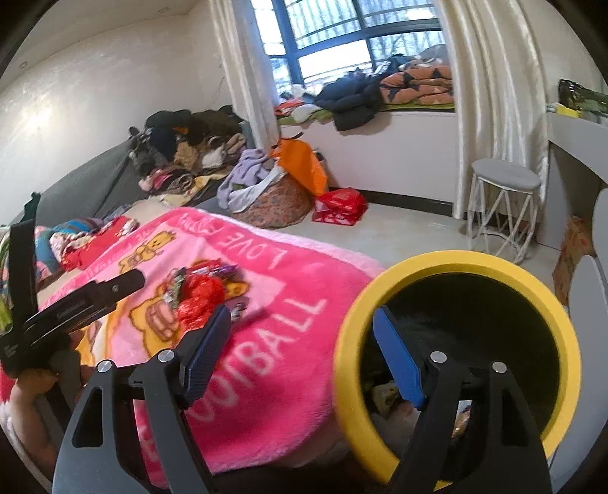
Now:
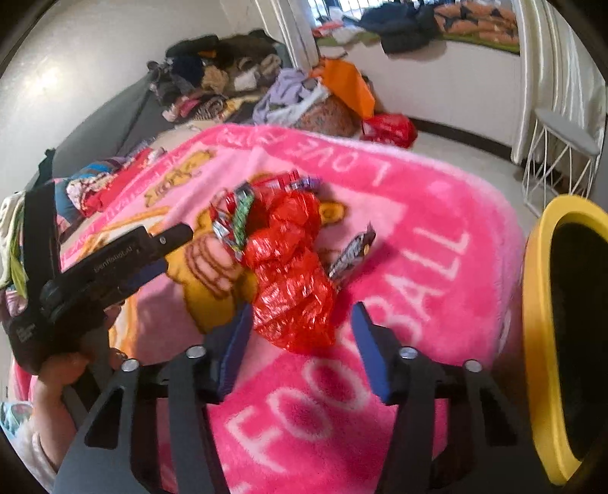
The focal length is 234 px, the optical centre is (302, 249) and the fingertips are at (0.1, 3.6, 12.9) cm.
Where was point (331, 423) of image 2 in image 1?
[214, 411]
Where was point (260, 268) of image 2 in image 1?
[182, 321]
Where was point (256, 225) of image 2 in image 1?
[185, 296]
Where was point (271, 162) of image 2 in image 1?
[207, 250]
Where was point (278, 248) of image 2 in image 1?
[192, 310]
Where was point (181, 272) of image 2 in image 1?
[142, 324]
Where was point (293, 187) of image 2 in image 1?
[211, 273]
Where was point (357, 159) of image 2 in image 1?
[265, 249]
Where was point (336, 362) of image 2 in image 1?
[220, 377]
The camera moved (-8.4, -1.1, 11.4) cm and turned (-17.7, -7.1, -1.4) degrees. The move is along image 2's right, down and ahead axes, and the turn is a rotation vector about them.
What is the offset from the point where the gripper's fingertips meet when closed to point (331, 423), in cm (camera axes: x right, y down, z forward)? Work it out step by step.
Match in image 1: (214, 411)
Lens distortion: too large to triangulate
Estimated depth ≈ 11.3 cm
Right of the camera ≈ 1.8 cm
Down from the camera ≈ 10.6 cm
Offset = (right, down, depth) − fingertips = (1.8, 10.6, 11.3) − (0.1, 3.6, 12.9) = (1.7, 7.0, -1.6) cm
Between the fingers? no
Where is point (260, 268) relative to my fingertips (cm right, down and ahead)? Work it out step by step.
Match in image 1: (182, 321)
Lens distortion: too large to triangulate
Estimated depth ≈ 16.6 cm
Right of the camera = (x − centre x) × depth / focal length = (260 − 302) × 16.6 / 234 = -3.0 cm
Down from the camera = (y − centre y) × depth / focal length = (268 − 249) × 16.6 / 234 = 1.3 cm
Offset = (right, down, depth) − fingertips = (-3.0, 1.3, 16.6) − (0.1, 3.6, 12.9) = (-3.1, -2.3, 3.7) cm
Between the fingers? no
